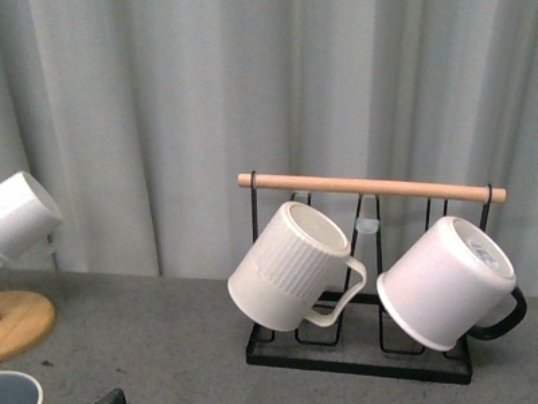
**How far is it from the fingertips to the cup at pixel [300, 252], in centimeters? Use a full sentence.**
The distance from the fingertips to the cup at pixel [300, 252] is 36.1 cm.

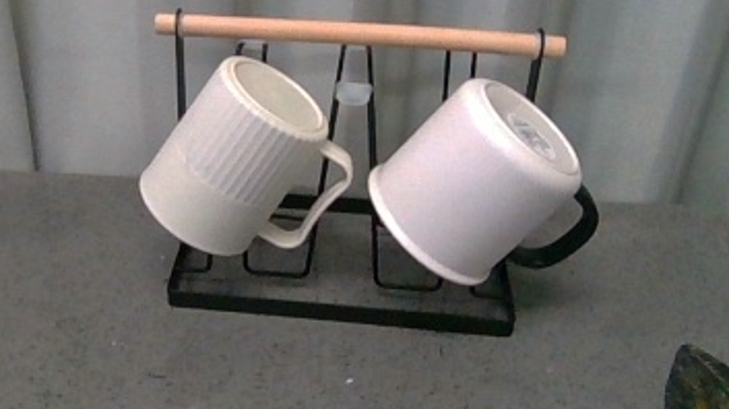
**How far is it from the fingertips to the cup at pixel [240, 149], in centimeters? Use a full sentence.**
The distance from the fingertips to the cup at pixel [240, 149] is 36.5 cm.

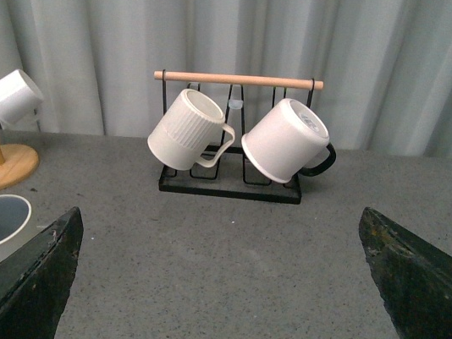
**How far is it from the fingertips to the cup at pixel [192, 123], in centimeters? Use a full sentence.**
The distance from the fingertips to the cup at pixel [192, 123] is 36.2 cm.

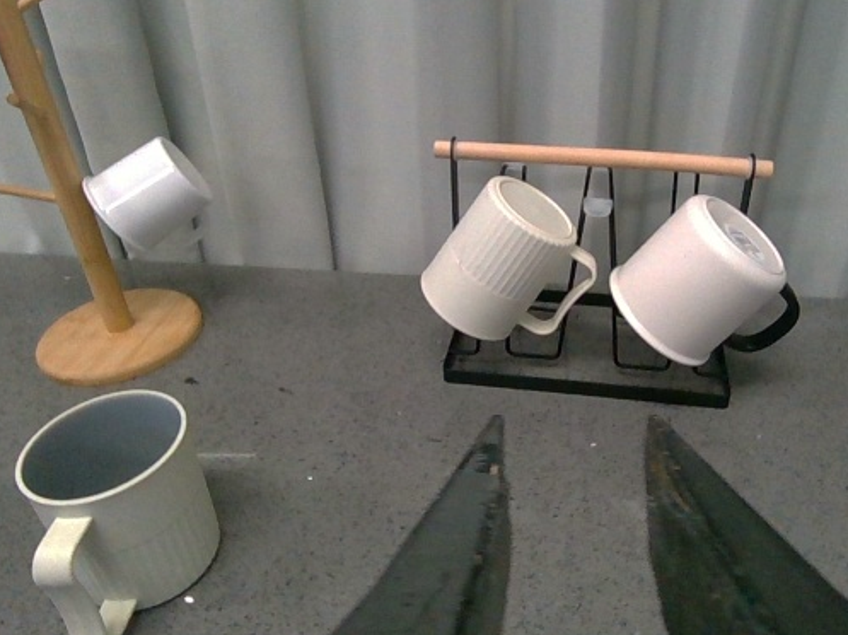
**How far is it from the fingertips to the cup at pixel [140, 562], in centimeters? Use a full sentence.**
The distance from the fingertips to the cup at pixel [140, 562] is 34.5 cm.

